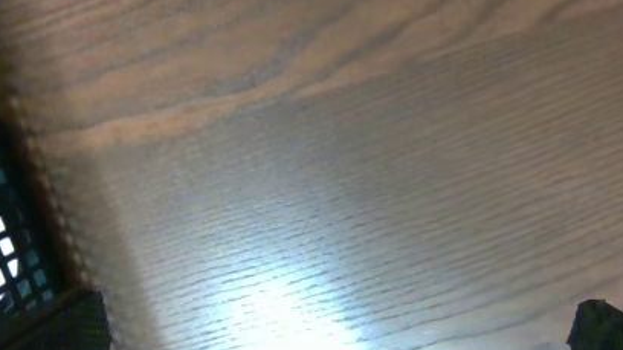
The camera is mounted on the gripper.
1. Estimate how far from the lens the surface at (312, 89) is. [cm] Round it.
28 cm
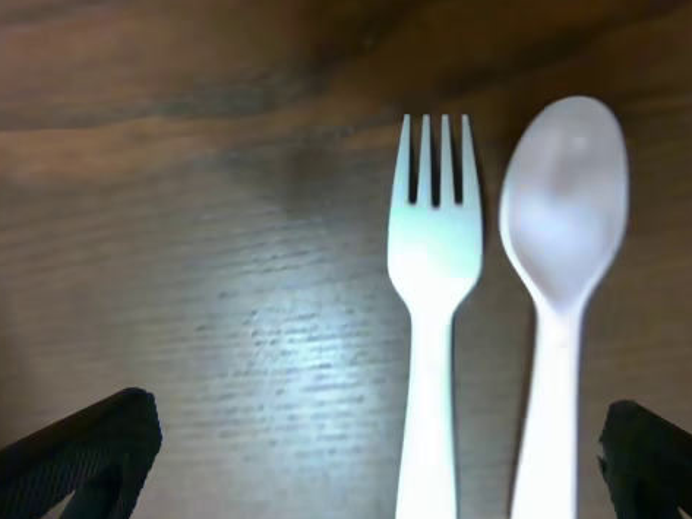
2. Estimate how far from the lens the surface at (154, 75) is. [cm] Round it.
13 cm
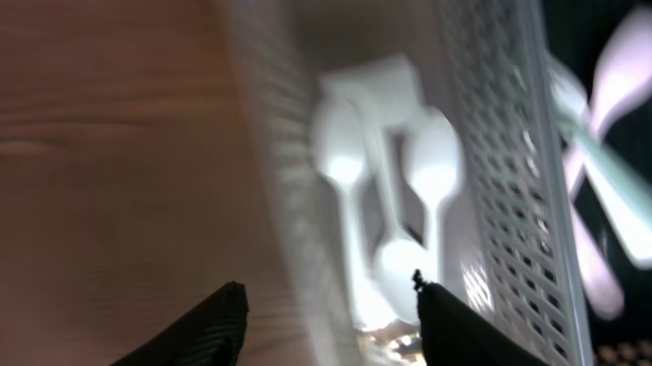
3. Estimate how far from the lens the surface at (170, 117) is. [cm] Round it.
25 cm
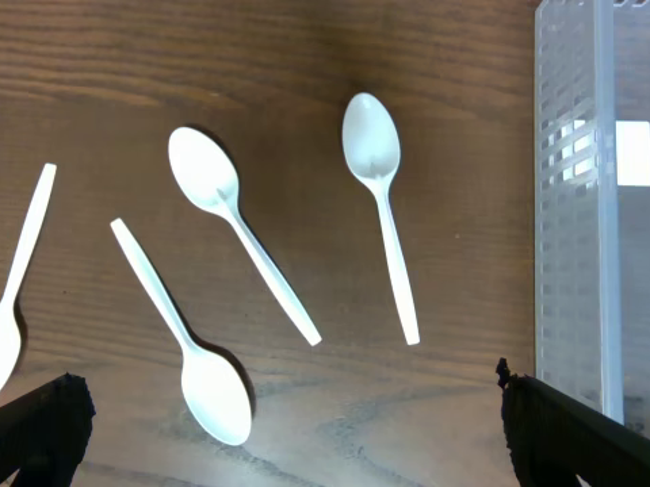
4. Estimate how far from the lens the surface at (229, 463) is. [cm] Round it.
28 cm
